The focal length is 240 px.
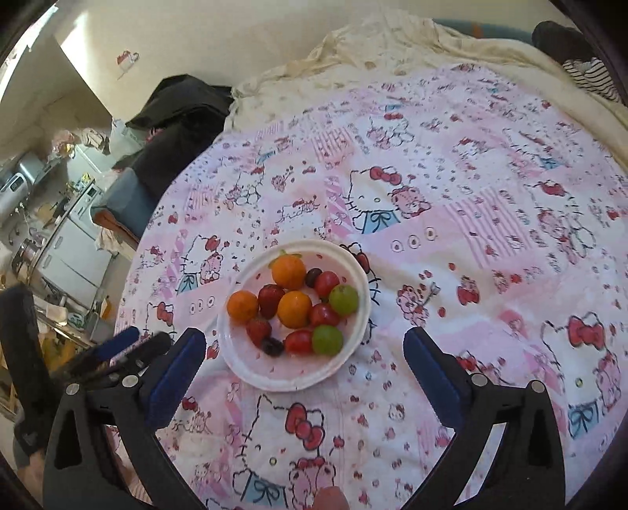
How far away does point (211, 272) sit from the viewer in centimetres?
37.1

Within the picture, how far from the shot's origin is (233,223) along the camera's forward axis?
1.446ft

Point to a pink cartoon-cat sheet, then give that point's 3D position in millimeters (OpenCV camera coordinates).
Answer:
[471, 243], at (185, -19, 220)

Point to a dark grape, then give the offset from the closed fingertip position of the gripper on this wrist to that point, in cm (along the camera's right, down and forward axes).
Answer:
(272, 346), offset (-3.8, 6.4, 14.0)

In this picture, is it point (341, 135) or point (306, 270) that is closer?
point (306, 270)

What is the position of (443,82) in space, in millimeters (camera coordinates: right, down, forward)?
(410, -525, 474)

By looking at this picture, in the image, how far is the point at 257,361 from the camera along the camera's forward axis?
0.27 meters

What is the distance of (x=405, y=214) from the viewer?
11.39 inches

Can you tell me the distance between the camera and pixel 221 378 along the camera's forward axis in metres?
0.27

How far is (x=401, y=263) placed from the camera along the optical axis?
25.6 cm

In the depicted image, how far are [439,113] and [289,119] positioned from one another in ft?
1.63

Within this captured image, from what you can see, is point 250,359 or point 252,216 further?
point 252,216

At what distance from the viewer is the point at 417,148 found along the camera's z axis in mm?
350

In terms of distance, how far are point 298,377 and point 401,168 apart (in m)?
0.33

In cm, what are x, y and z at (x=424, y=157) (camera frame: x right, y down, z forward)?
(19.4, -16.6, 33.0)

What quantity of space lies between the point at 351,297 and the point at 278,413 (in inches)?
6.01

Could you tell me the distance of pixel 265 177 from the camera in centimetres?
49.2

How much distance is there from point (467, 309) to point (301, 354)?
18.6 centimetres

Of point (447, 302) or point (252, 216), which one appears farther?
point (252, 216)
